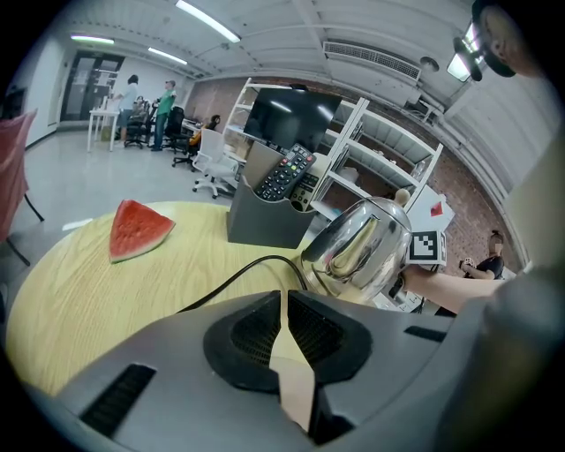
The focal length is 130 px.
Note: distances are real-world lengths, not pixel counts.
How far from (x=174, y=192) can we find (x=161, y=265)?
5.970 feet

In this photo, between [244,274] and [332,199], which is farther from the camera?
[332,199]

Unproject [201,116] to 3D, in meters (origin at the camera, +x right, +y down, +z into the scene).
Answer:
(-2.557, -3.390, 3.119)

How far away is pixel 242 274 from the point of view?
18.1 centimetres

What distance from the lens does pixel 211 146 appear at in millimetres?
1633

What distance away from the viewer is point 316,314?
7.0 centimetres

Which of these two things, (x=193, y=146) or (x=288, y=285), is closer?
(x=288, y=285)

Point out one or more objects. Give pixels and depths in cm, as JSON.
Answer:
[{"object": "kettle", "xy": [361, 247], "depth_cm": 16.6}]

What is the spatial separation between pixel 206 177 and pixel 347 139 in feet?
7.389

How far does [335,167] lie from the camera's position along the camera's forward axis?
187.3 centimetres

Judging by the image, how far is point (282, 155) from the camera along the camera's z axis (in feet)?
0.768

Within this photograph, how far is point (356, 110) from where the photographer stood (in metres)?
1.123

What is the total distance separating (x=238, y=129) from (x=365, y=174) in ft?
6.928

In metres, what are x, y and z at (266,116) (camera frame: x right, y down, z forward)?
(-0.215, -1.373, 1.421)

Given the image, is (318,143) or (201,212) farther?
(318,143)

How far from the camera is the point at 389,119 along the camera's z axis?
1.397 meters

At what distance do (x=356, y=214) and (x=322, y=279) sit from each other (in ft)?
0.367

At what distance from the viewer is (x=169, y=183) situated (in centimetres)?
150.1
